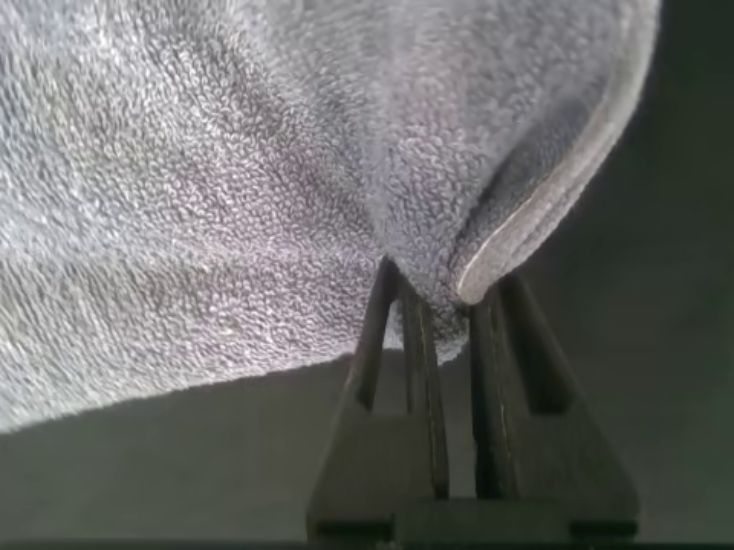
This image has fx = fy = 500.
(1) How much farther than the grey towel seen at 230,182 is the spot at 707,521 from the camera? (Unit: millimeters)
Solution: roughly 60 mm
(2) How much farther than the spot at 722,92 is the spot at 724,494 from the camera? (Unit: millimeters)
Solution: roughly 56 mm
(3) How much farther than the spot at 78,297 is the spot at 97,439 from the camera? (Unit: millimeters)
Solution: roughly 30 mm
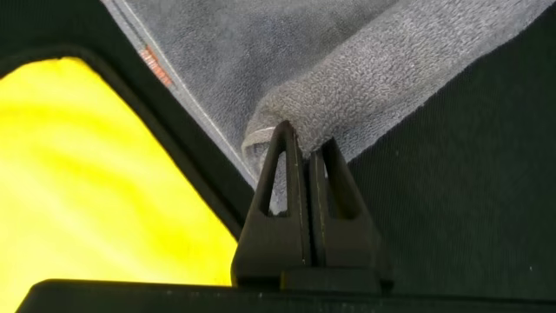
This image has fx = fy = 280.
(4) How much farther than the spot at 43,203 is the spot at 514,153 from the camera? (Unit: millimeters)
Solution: roughly 31 mm
